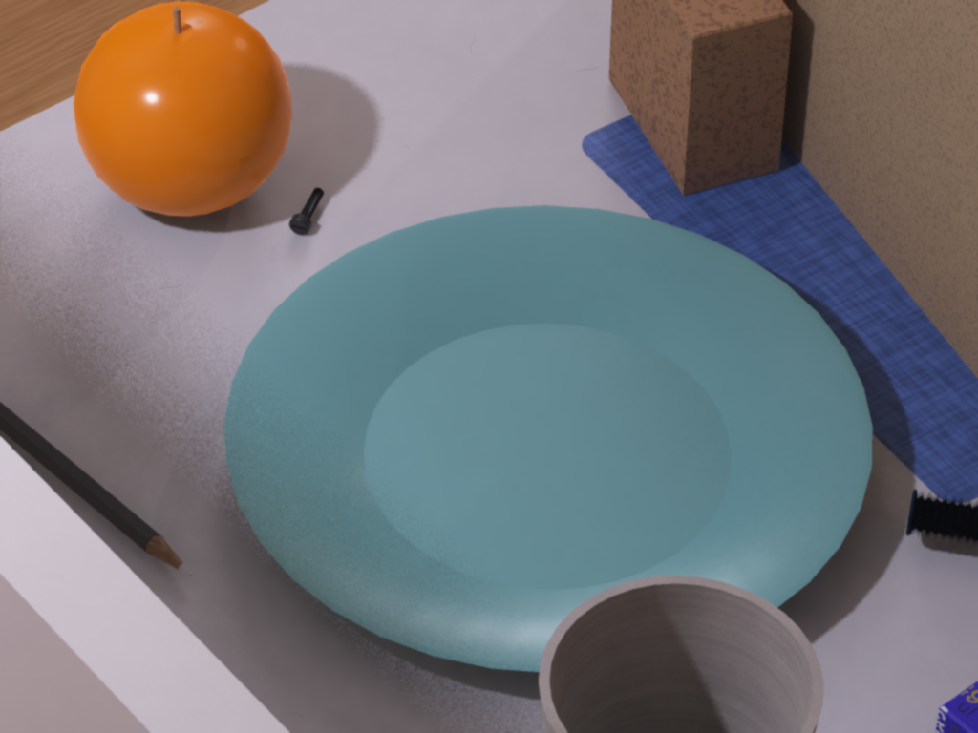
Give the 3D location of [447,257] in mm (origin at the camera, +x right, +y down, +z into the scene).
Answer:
(-14, -38, 1241)

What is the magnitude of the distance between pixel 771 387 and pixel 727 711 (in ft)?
0.60

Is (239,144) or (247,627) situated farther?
(239,144)

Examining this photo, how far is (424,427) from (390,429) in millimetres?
11

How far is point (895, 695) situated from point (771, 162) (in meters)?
0.24

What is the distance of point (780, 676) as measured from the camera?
1020mm

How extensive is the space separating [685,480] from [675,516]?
17 millimetres

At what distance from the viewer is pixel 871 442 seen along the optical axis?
46.28 inches

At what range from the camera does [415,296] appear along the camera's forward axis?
123.1 cm

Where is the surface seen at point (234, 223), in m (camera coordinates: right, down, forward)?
(-0.090, -0.050, 1.272)

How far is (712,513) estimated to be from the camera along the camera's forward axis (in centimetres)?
117.0

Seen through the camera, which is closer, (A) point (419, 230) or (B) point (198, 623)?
(B) point (198, 623)

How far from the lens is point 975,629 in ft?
3.75

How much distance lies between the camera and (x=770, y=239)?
4.162 ft

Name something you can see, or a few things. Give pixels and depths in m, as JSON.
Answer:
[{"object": "bolt", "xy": [303, 219], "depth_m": 1.263}, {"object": "box", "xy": [704, 83], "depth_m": 1.249}]

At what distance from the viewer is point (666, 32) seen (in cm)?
125.6

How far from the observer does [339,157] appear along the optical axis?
4.255 ft
